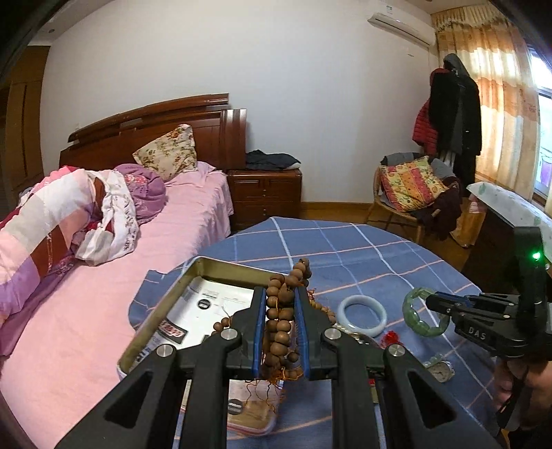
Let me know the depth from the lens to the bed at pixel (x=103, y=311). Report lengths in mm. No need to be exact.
The camera is 380 mm from the bed at pixel (x=103, y=311).
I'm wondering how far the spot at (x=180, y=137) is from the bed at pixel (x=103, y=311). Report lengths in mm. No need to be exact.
I get 1288 mm.
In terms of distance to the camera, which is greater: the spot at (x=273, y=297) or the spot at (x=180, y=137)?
Looks like the spot at (x=180, y=137).
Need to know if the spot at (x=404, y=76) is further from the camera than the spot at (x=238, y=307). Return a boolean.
True
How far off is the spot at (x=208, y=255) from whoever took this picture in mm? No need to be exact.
Depth: 366 mm.
